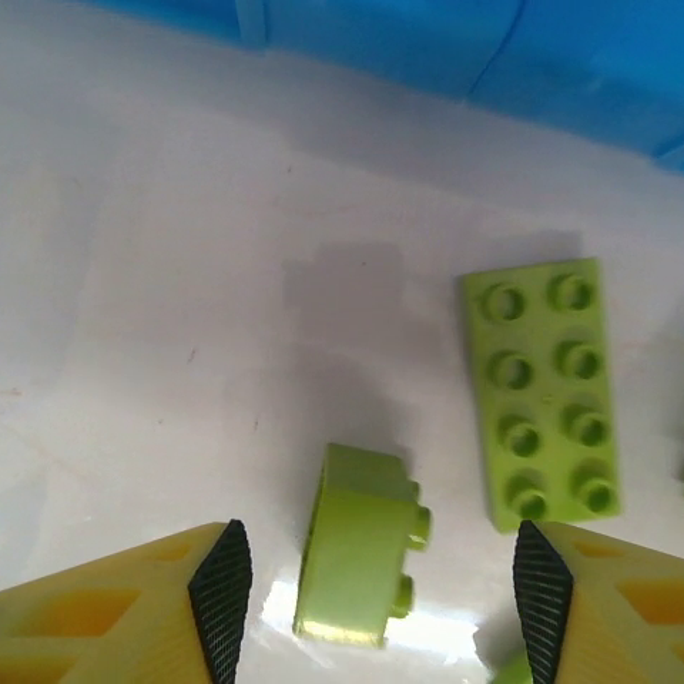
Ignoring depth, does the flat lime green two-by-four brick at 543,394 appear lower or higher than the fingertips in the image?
higher
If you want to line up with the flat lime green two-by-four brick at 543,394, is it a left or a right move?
right
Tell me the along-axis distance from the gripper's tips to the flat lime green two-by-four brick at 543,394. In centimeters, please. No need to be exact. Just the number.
5
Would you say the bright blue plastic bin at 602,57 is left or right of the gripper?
right
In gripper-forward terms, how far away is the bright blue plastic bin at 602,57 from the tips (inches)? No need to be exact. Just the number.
1
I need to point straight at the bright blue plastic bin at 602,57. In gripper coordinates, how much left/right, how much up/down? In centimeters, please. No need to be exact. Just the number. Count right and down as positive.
(3, -7)
